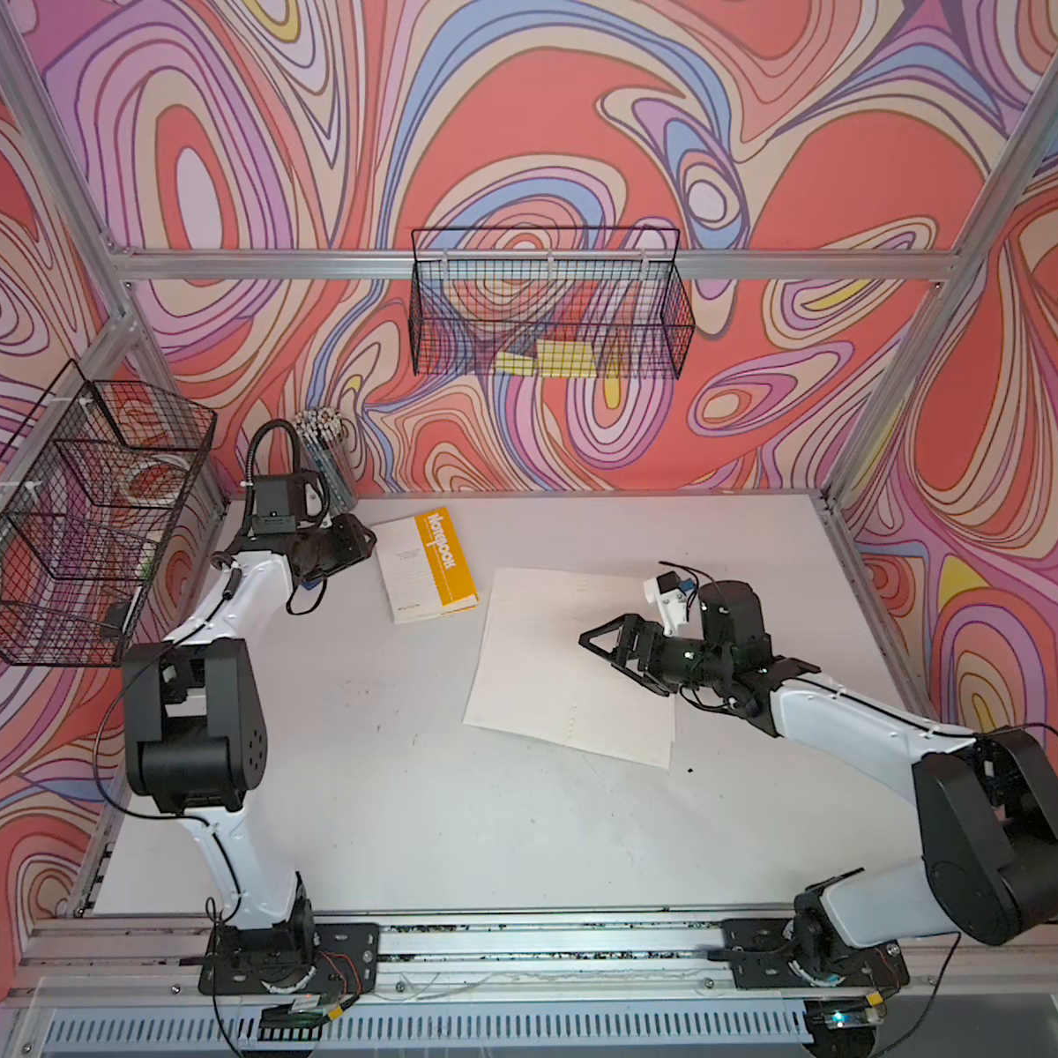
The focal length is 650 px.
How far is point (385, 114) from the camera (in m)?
0.798
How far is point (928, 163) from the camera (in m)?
0.832
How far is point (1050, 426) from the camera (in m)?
0.777
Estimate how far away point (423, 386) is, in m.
1.090
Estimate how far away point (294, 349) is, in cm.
102.8
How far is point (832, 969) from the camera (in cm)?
68.7
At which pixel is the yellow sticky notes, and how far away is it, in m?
(547, 359), 0.837 m
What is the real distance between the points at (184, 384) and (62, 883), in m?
0.736
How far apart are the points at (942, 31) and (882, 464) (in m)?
0.609
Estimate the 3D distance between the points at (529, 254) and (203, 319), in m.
0.503
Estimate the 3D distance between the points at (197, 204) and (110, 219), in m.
0.120
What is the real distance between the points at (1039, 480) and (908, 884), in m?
0.553
